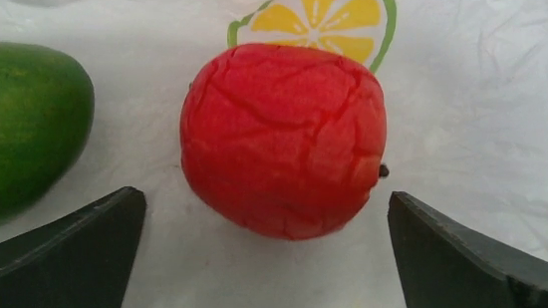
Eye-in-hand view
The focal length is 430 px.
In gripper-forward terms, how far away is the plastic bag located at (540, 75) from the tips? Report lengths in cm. Estimated 9.5 centimetres.
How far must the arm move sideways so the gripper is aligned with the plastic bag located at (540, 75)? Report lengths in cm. 14.3 centimetres to the right.
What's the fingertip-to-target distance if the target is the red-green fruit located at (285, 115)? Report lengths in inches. Close to 1.5 inches.
